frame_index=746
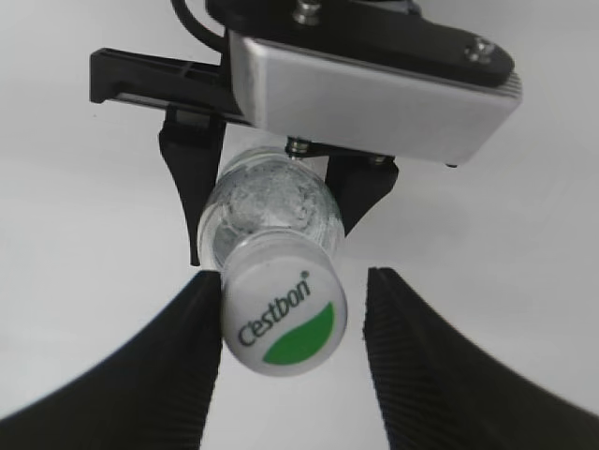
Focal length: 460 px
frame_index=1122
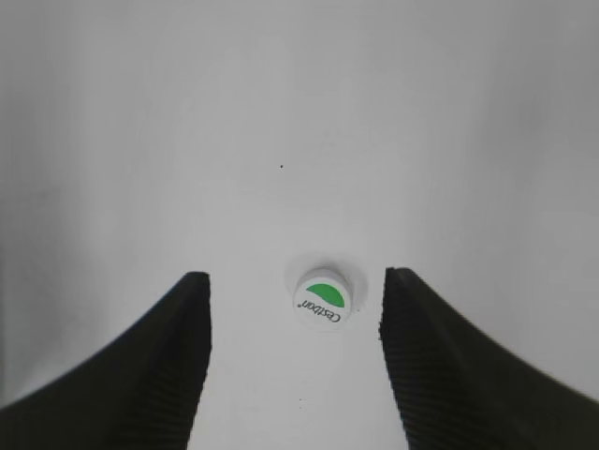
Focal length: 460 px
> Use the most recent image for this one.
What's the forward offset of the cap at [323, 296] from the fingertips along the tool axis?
3.8 inches.
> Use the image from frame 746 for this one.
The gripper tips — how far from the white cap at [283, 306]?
0.5 inches.
